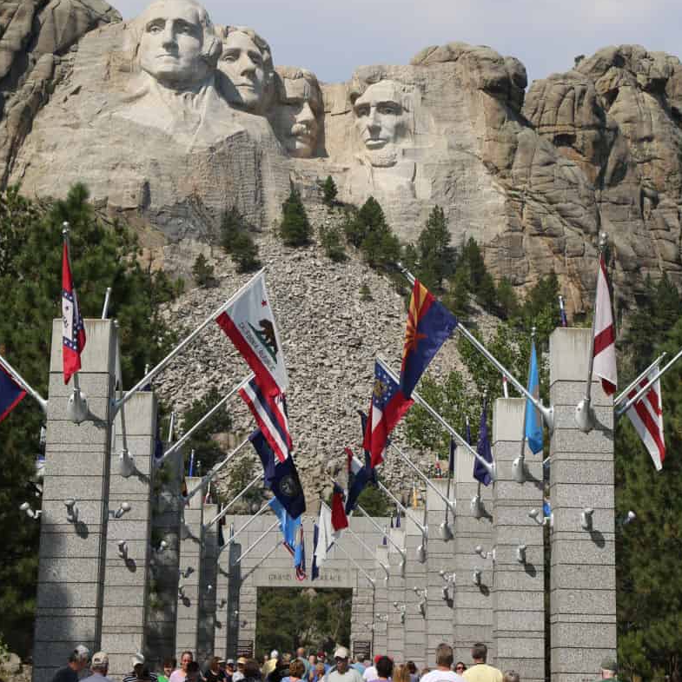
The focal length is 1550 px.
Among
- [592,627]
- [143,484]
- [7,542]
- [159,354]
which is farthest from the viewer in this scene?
[159,354]

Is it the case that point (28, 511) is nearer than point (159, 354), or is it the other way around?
point (28, 511)

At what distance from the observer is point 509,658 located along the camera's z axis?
24205 mm

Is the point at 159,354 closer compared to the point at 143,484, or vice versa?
the point at 143,484

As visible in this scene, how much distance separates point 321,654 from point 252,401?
80.1 ft

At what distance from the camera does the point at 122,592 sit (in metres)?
25.1

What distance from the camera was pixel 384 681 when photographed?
17.3 m

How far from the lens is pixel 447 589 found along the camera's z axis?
114ft

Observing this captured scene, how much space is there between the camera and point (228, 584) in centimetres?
4826

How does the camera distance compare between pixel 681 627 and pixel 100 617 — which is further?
pixel 681 627

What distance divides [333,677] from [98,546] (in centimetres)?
350

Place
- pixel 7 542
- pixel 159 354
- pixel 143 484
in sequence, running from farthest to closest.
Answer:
1. pixel 159 354
2. pixel 7 542
3. pixel 143 484

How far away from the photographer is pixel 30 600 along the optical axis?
30742mm

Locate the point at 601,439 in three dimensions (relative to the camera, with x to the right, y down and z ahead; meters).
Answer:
(3.24, 1.22, 19.11)

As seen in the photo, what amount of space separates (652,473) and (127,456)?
10.8 m

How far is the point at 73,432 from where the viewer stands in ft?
67.3

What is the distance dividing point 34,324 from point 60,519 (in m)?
14.2

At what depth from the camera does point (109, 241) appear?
121 ft

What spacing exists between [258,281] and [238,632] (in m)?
34.7

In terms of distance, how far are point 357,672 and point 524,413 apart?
6538 millimetres

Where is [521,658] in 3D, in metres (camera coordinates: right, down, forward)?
(2.84, 5.00, 24.26)

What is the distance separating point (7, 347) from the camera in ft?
110

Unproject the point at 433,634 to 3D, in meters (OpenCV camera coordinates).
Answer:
(2.21, 6.99, 36.78)
